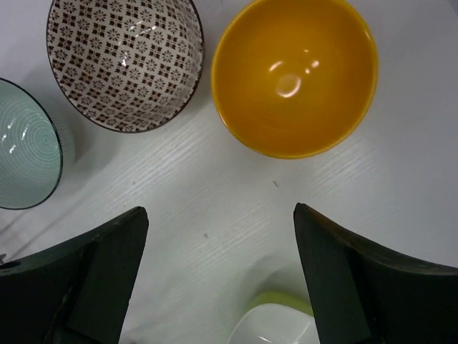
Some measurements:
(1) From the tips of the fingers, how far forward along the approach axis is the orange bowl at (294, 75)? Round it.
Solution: 0.13 m
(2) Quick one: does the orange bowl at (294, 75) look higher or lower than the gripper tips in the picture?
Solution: higher
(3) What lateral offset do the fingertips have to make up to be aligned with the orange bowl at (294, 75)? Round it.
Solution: right: 0.06 m
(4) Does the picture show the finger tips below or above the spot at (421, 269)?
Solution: above
